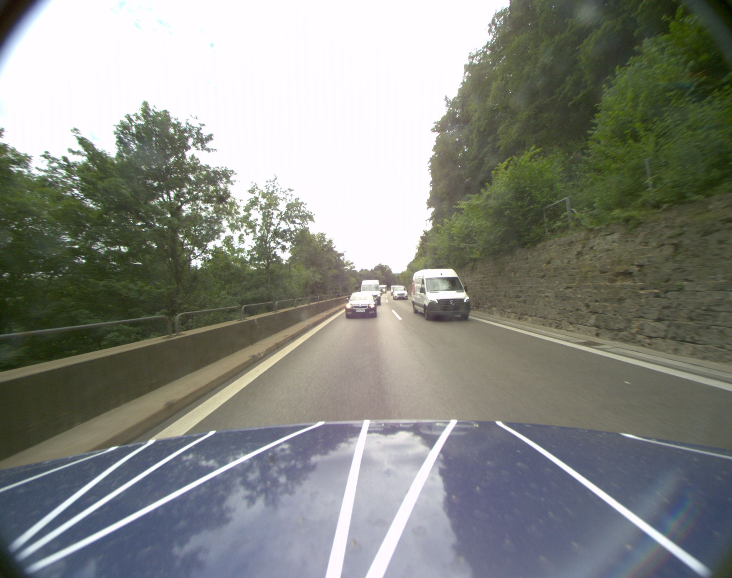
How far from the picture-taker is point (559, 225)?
31.1 feet

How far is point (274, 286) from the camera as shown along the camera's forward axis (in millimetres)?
23360

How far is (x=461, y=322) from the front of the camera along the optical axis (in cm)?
1200

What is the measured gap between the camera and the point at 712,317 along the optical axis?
4.71 metres

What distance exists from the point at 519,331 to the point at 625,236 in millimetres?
4018

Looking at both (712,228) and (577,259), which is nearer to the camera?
(712,228)

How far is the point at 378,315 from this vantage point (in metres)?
16.0

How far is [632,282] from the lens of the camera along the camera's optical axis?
6.40m

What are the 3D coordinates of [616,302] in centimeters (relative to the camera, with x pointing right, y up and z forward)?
(633, -26, 652)

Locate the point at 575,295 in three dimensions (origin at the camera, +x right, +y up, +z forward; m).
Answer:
(6.42, -0.10, 7.91)

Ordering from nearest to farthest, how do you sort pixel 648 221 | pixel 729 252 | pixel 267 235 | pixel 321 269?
pixel 729 252, pixel 648 221, pixel 267 235, pixel 321 269

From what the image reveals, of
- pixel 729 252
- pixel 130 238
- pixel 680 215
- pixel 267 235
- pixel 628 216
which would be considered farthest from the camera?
pixel 267 235

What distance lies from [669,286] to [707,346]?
4.57 ft

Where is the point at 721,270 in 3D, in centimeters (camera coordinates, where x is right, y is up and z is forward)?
(644, 39, 468)

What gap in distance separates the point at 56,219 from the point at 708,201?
1586 centimetres

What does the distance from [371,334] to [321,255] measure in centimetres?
3575

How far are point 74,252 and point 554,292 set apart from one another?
17.7 m

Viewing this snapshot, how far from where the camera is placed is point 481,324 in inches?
428

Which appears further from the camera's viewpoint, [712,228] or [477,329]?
[477,329]

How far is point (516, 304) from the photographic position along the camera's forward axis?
11.0 m

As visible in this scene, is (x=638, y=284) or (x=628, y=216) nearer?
(x=638, y=284)

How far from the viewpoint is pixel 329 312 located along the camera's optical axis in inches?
711

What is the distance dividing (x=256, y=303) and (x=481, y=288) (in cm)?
1775
